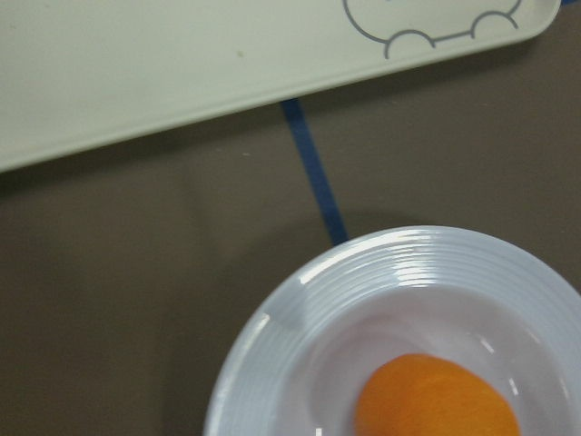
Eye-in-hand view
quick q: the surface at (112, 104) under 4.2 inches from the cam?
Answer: no
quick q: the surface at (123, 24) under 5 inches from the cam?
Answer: no
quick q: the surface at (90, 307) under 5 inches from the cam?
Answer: no
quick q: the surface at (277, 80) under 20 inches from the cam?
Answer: yes
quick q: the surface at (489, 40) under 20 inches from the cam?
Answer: yes
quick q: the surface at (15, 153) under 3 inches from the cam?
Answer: no
